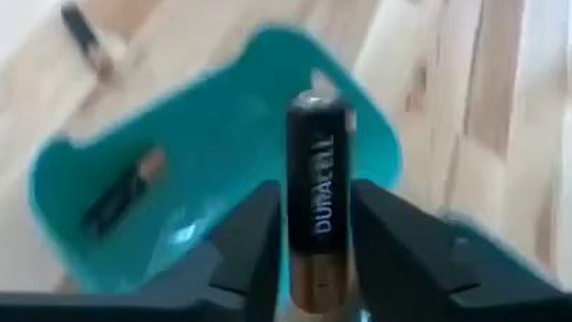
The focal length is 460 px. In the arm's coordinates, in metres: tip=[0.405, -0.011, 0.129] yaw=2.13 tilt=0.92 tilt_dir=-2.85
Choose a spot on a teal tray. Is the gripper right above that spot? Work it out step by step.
Teal tray: at (215, 124)
Going straight down, the gripper lands at: (322, 202)
Error right in the image ≈ -0.004 m
Error up in the image ≈ 0.091 m
Image right, in the arm's axes = (cos(yaw), sin(yaw)) = (cos(2.13), sin(2.13)) = (-0.531, 0.848)
Image up, in the arm's axes = (-sin(yaw), cos(yaw)) = (-0.848, -0.531)
Move = error right * image right + error up * image up = -0.004 * (-0.531, 0.848) + 0.091 * (-0.848, -0.531) = (-0.075, -0.052) m
Goal = tip + move = (0.405, -0.011) + (-0.075, -0.052) = (0.330, -0.063) m
Length of the move = sqrt((-0.075)^2 + (-0.052)^2) = 0.091 m
Lined up (within 0.02 m)? 0.091 >= 0.02, so no
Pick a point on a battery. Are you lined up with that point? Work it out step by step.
Battery: at (320, 122)
Going straight down, the gripper lands at: (322, 202)
Error right in the image ≈ -0.009 m
Error up in the image ≈ 0.009 m
Image right, in the arm's axes = (cos(yaw), sin(yaw)) = (cos(2.13), sin(2.13)) = (-0.531, 0.848)
Image up, in the arm's axes = (-sin(yaw), cos(yaw)) = (-0.848, -0.531)
Move = error right * image right + error up * image up = -0.009 * (-0.531, 0.848) + 0.009 * (-0.848, -0.531) = (-0.003, -0.012) m
Goal = tip + move = (0.405, -0.011) + (-0.003, -0.012) = (0.402, -0.023) m
Length of the move = sqrt((-0.003)^2 + (-0.012)^2) = 0.012 m
Lined up (within 0.02 m)? 0.012 < 0.02, so yes
